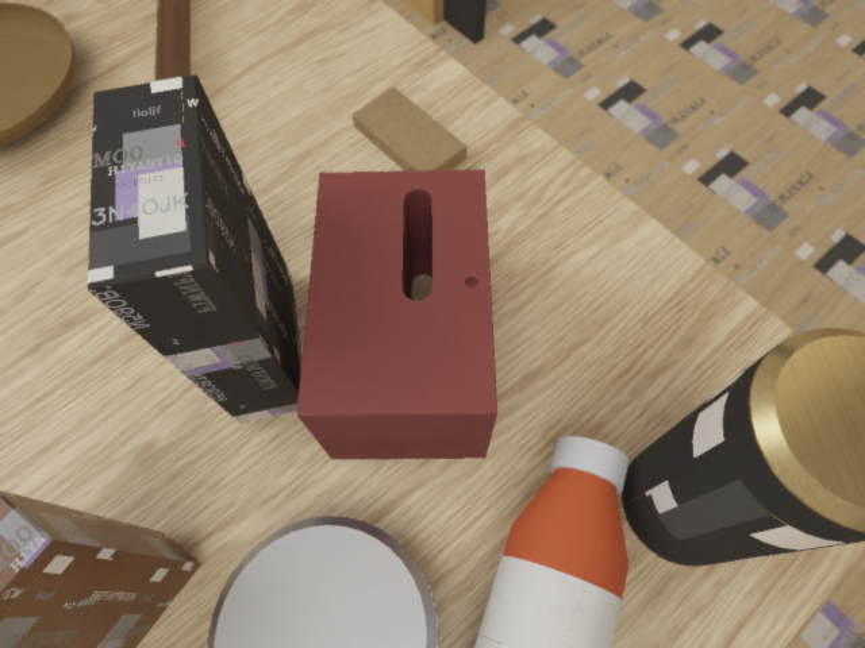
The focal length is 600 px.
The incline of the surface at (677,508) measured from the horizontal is 90°.
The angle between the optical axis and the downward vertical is 25°.
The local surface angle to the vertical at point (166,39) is 90°.
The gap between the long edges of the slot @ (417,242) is 0.5 in.
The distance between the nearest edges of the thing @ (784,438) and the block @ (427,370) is 2.4 in.
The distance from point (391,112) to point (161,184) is 7.9 in.
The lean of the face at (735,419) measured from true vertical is 0°.
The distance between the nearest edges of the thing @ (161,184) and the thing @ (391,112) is 3.5 in.
